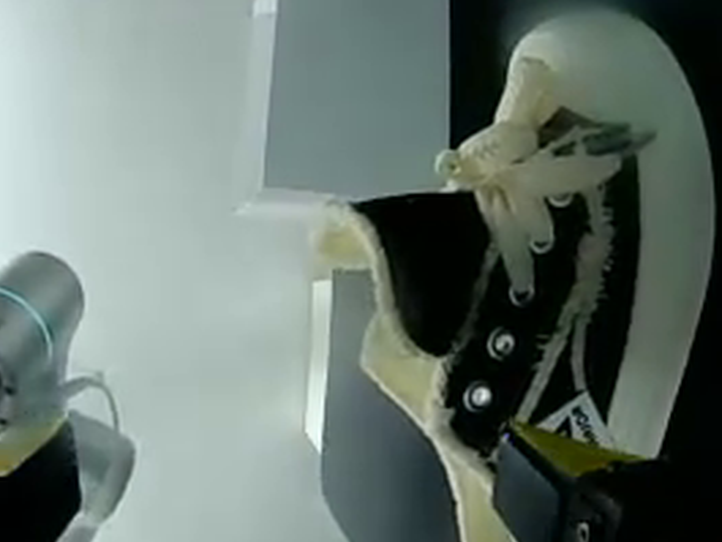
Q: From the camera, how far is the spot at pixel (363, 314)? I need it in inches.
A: 24.8 in
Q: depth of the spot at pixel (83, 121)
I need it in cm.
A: 145.3 cm
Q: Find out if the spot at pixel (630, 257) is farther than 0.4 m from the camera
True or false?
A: false
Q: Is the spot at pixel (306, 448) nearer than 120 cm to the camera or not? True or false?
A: false
